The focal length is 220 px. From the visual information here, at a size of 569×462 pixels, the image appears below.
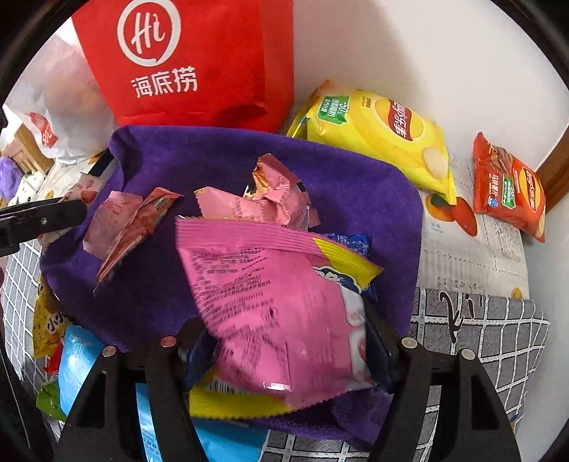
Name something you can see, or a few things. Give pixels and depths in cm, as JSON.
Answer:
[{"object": "purple cloth", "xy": [149, 284], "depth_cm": 14.9}]

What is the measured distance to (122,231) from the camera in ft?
0.459

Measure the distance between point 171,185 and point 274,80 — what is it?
0.462 feet

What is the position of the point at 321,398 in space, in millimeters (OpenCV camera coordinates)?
(12, 57, 65)

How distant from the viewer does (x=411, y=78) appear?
18.5 centimetres

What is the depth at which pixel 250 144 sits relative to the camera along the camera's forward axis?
184mm

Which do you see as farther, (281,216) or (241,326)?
(281,216)

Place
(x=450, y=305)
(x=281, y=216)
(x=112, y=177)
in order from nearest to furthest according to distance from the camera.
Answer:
(x=281, y=216) < (x=450, y=305) < (x=112, y=177)

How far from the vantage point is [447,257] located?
16.9 cm

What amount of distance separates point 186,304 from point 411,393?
5.94 inches

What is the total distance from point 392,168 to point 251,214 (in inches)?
4.95

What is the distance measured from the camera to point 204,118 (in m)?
0.180

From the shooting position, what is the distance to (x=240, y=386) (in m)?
0.066

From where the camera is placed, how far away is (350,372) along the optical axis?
0.071m

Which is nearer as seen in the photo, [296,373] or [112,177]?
[296,373]

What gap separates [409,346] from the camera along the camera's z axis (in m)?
0.068

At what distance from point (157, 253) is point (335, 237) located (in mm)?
145

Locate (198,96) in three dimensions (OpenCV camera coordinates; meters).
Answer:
(-0.084, -0.135, 0.158)
